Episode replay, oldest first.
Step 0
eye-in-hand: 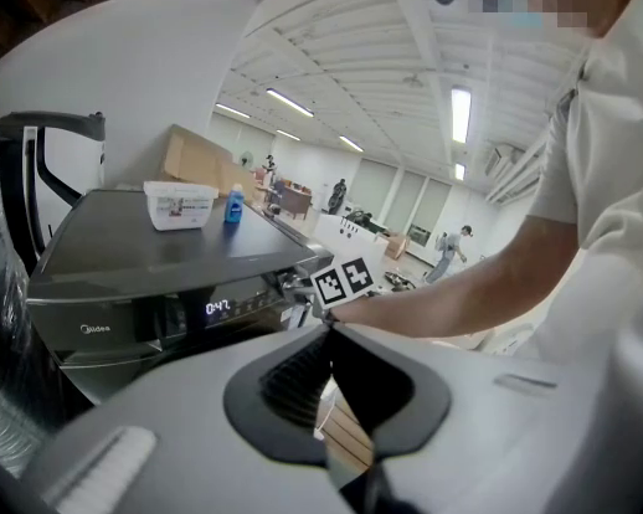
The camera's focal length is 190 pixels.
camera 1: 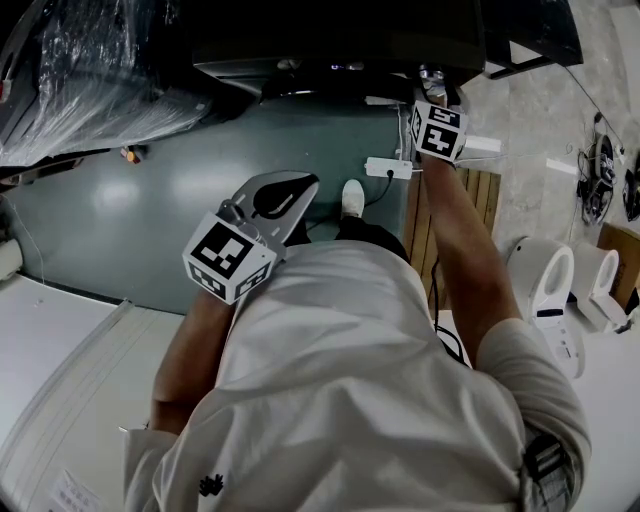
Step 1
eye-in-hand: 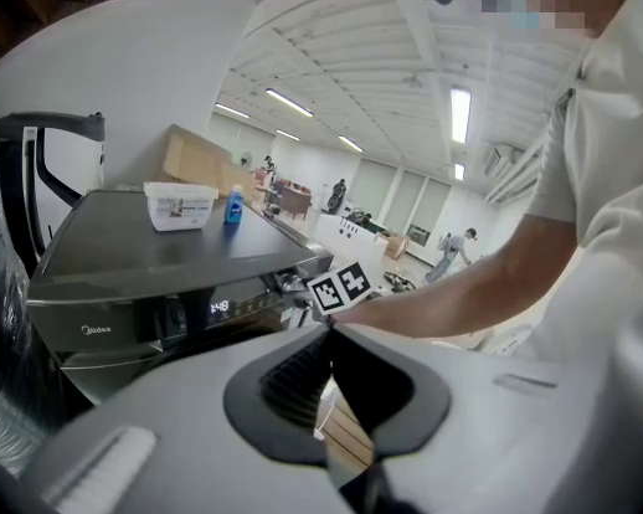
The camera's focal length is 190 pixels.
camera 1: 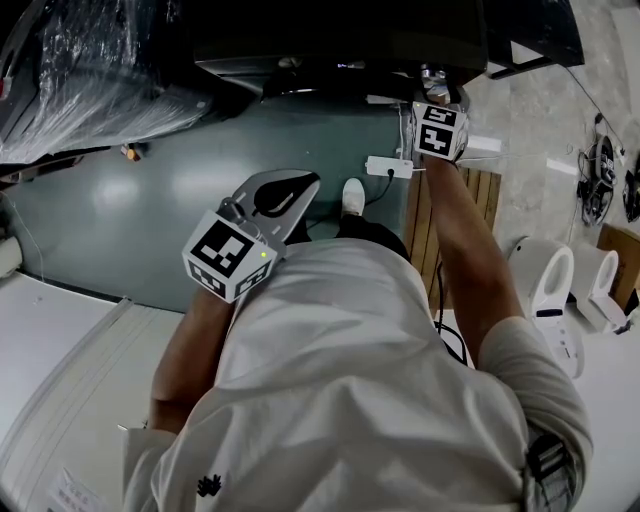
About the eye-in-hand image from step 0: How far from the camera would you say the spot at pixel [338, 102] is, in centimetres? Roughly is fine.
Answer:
288 centimeters
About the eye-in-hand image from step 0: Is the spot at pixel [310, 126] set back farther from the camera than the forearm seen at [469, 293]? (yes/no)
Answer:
yes
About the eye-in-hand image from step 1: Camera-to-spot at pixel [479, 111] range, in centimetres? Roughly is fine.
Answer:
141 centimeters
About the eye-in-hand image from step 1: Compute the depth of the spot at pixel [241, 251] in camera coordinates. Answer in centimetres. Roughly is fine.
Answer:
40 centimeters
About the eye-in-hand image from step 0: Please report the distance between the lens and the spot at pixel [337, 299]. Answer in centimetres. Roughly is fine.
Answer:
30 centimeters
